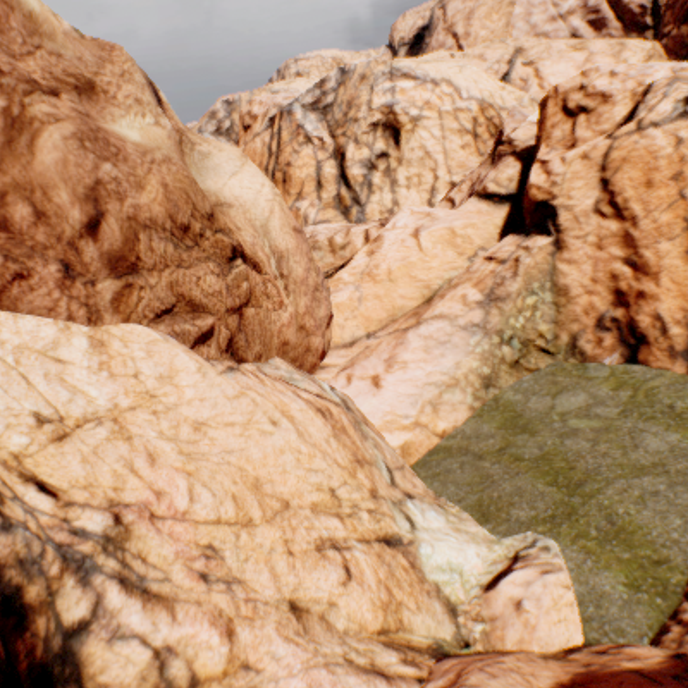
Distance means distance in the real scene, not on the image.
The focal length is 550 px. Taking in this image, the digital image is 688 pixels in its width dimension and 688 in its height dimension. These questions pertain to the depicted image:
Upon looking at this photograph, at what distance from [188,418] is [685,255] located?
1288cm

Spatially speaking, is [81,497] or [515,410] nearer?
[81,497]

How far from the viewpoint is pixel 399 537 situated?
32.0ft

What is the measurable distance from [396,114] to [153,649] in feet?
102

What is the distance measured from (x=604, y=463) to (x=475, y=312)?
6243 mm

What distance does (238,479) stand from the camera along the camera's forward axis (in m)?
8.53

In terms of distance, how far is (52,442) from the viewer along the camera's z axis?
23.4 feet

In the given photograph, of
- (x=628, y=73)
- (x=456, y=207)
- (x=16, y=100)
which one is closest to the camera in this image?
(x=16, y=100)

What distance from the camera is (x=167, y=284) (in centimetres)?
1071

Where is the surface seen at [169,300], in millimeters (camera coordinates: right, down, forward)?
(-3455, -909, 10740)

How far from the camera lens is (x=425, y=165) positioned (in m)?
31.6

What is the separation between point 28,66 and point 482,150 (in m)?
27.0

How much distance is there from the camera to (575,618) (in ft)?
27.5

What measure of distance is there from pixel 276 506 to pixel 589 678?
4.25 metres

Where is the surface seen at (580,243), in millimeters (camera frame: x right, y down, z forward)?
(7065, -3090, 16442)

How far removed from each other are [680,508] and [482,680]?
542 centimetres

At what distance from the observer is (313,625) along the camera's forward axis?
7.17 meters

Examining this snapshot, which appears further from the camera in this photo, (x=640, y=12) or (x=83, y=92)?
(x=640, y=12)

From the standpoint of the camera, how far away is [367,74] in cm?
3309

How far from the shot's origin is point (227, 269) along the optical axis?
41.2 ft

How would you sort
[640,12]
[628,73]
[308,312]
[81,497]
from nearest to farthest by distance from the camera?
[81,497], [308,312], [628,73], [640,12]

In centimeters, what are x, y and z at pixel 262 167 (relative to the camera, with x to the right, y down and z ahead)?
(-580, -1254, 3731)
